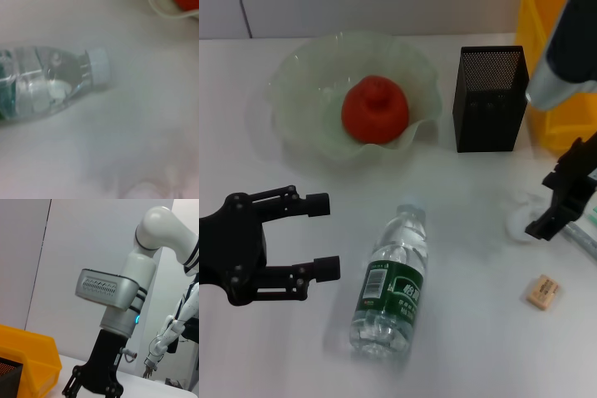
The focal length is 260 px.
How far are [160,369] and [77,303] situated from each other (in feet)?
7.013

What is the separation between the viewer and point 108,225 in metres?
0.882

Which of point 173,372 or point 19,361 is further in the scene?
point 173,372

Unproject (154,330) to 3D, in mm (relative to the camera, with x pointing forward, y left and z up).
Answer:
(2581, -555, -325)

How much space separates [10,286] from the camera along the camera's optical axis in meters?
0.796

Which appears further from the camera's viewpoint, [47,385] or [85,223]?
[85,223]

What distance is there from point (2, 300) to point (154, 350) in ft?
5.647

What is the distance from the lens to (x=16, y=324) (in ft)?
2.913

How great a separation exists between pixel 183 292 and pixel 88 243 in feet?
5.810

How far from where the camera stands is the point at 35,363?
599 mm

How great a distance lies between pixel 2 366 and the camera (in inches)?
17.51

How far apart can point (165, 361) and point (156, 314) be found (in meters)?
0.567

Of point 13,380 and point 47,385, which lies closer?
point 13,380

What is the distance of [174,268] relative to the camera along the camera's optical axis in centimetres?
253.9

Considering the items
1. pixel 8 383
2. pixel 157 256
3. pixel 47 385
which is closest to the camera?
pixel 8 383

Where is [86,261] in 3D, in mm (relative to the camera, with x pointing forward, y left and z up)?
(904, 46, 130)

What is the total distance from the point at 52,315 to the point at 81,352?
16.9 centimetres

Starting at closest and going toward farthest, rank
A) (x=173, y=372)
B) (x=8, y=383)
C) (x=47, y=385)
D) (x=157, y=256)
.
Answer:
(x=8, y=383) → (x=47, y=385) → (x=157, y=256) → (x=173, y=372)

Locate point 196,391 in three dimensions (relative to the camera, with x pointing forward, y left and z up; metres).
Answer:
(2.203, -0.830, -0.798)

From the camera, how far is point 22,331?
0.610 meters

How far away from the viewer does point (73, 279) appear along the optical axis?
91.6 centimetres

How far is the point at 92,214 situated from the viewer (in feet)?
2.921

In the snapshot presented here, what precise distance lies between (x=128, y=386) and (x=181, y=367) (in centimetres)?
220.4
